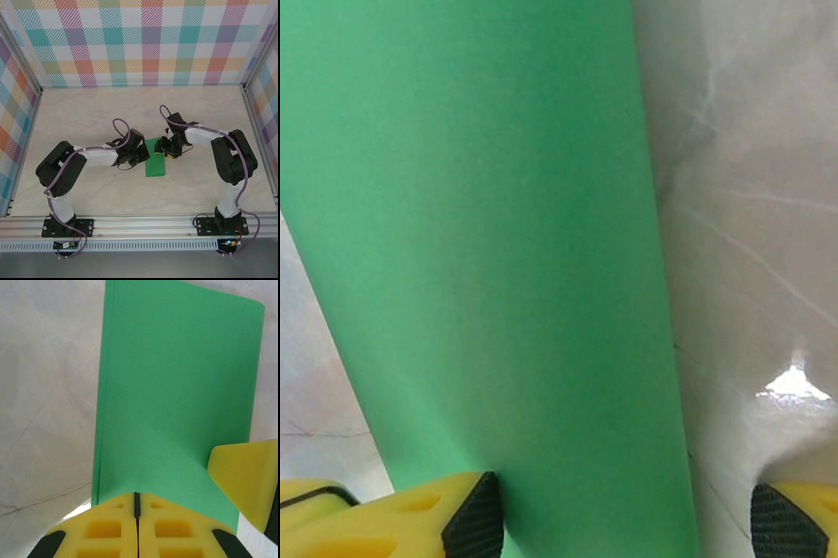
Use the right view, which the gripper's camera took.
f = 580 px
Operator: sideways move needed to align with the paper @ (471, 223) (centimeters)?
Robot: That's 2.4 centimeters left.
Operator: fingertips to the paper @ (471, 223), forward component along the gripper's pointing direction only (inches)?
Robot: It's 0.4 inches.
